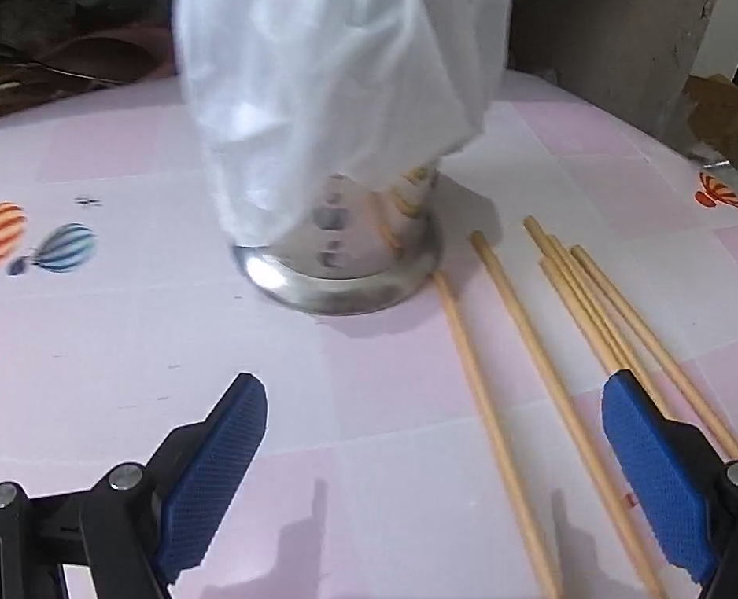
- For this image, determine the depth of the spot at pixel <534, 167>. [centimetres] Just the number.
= 33
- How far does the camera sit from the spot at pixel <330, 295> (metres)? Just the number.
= 0.23
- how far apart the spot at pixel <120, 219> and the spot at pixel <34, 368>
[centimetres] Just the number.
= 11
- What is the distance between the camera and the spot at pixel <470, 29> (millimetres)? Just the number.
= 146
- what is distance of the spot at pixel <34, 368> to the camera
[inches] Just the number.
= 8
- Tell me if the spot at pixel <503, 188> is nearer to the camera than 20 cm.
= nope
